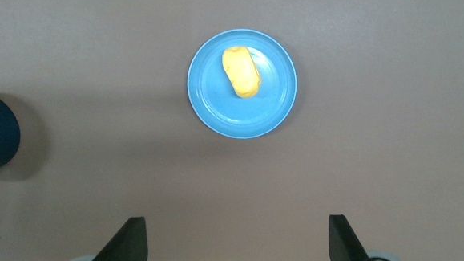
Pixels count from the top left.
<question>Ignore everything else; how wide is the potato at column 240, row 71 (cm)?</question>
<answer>5.0</answer>
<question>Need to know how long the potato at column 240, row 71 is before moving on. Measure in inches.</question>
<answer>3.6</answer>
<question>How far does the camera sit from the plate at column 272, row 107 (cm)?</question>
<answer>57.8</answer>
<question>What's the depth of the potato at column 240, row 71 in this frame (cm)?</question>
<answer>52.3</answer>
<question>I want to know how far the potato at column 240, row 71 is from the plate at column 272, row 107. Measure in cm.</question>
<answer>9.9</answer>
